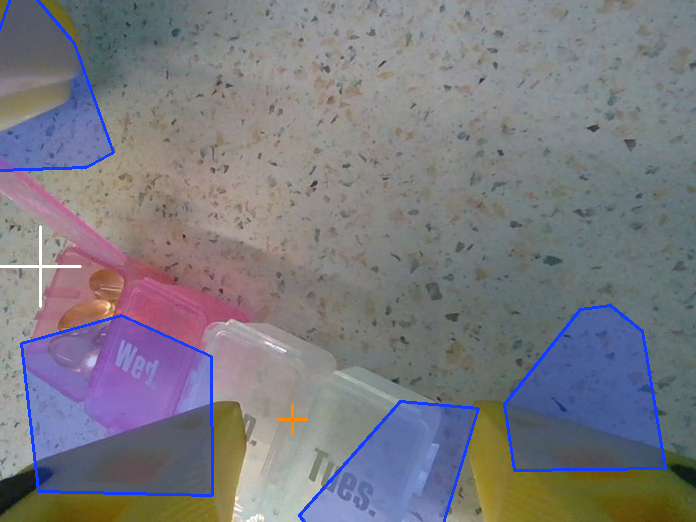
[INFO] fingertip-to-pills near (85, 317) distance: 8.0 cm
